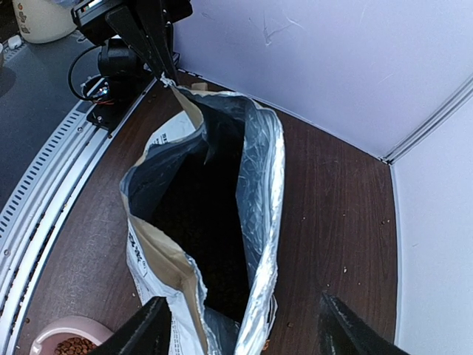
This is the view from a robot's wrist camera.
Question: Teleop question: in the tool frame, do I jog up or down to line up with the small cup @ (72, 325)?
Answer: Down

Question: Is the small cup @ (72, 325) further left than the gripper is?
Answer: Yes

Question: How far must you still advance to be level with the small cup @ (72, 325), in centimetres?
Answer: About 7.7 centimetres

